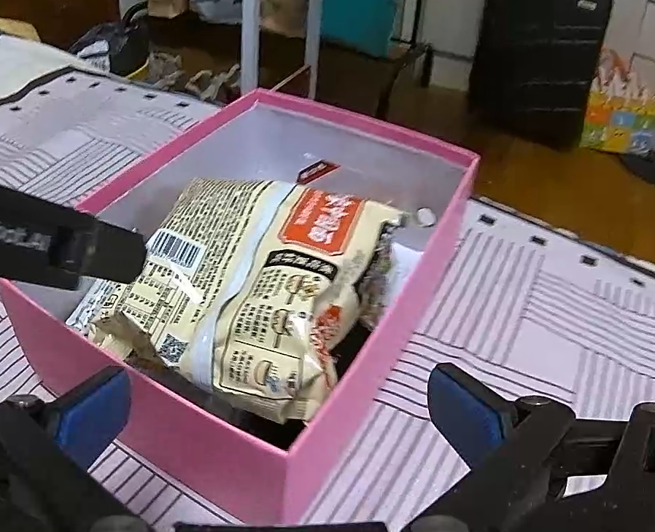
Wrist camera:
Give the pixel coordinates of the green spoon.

I don't see any green spoon in this image.

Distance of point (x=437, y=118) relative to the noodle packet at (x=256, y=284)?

Roughly 1432 mm.

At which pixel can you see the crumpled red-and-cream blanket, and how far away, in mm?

The camera can't see the crumpled red-and-cream blanket from here.

